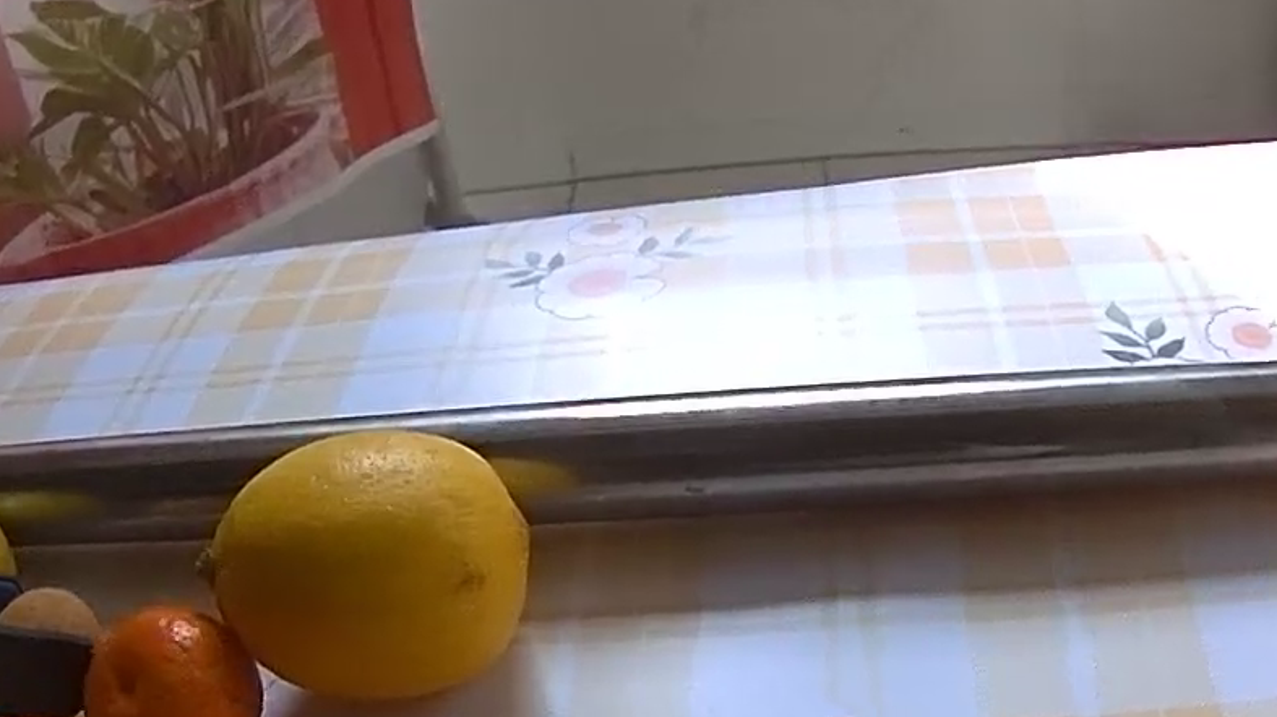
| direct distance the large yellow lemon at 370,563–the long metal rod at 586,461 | 6.3 cm |
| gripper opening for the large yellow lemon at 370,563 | 6.5 cm |
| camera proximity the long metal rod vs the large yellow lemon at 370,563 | the large yellow lemon |
